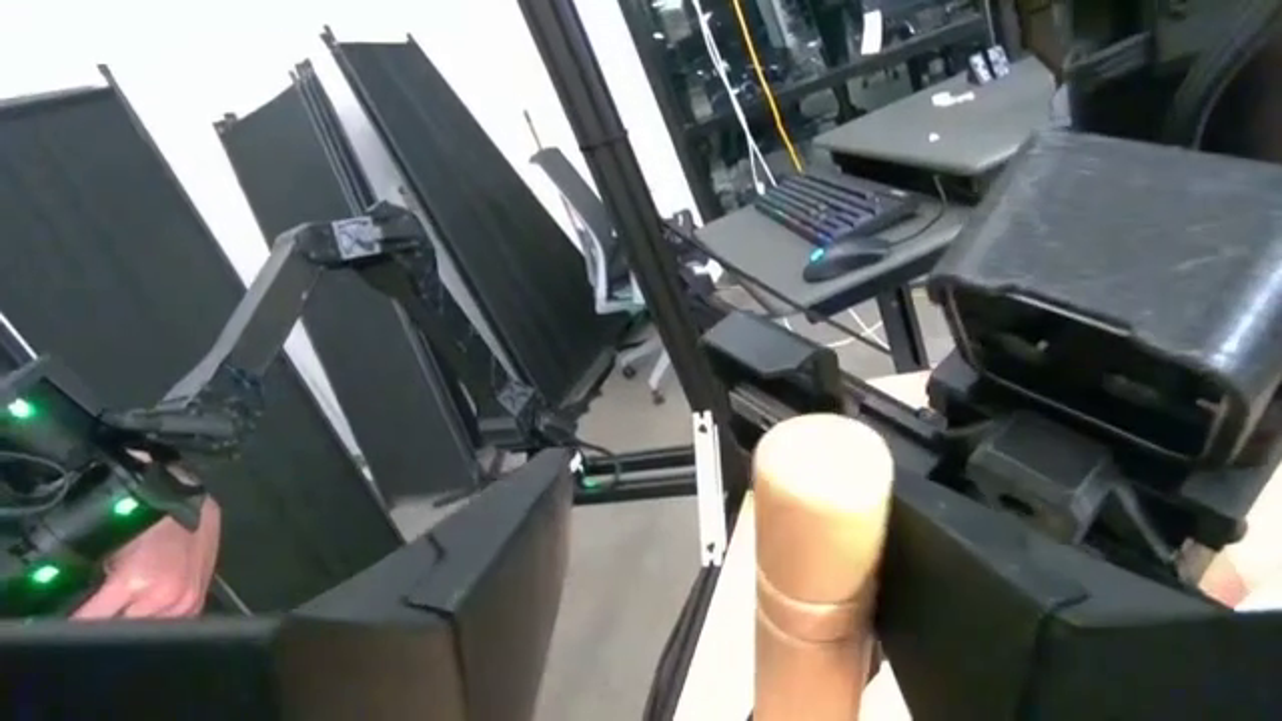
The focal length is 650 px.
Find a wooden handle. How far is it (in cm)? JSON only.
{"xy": [822, 463], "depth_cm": 7.8}
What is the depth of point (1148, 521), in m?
0.124
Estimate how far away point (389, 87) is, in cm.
240.3
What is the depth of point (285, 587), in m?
1.997
